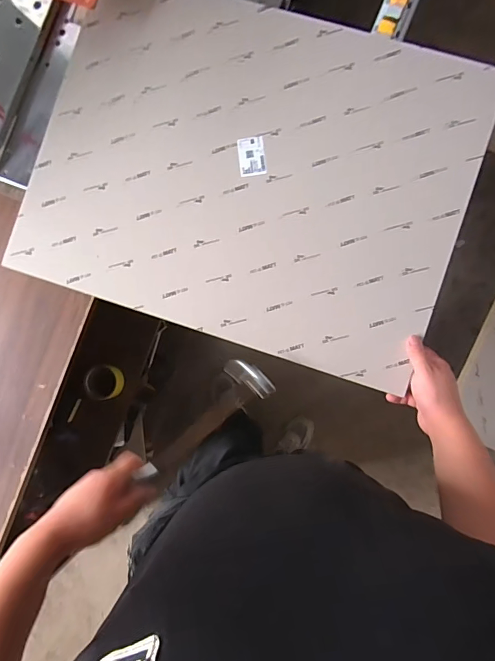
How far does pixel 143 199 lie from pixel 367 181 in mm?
351

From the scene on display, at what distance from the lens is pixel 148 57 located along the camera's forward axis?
0.684 metres

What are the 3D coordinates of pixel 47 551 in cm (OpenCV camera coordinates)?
(-21.8, 24.1, 42.4)

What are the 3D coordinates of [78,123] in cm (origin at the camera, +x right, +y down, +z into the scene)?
(-27.3, -33.0, 67.7)

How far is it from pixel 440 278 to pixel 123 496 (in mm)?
552

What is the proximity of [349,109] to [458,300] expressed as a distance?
1158 millimetres

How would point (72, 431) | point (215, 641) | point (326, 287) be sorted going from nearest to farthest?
point (215, 641) < point (326, 287) < point (72, 431)

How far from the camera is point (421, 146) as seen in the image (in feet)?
2.150

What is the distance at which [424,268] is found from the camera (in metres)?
0.637

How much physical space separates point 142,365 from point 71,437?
0.264 m

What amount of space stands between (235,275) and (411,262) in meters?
0.268

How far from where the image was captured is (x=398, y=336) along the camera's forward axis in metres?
0.629

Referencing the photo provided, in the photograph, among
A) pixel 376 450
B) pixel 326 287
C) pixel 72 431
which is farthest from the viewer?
pixel 376 450

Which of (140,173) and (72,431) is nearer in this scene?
(140,173)

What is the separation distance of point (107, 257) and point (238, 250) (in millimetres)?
211

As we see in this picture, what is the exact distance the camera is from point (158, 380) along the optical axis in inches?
58.71

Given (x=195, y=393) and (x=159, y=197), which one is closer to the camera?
(x=159, y=197)

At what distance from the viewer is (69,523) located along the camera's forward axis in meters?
0.448

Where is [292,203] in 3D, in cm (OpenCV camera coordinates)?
(7.0, -19.4, 65.4)

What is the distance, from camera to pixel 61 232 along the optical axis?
2.180ft

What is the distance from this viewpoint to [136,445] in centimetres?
137.1

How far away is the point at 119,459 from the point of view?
0.529 meters

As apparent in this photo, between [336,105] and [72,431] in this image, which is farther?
[72,431]
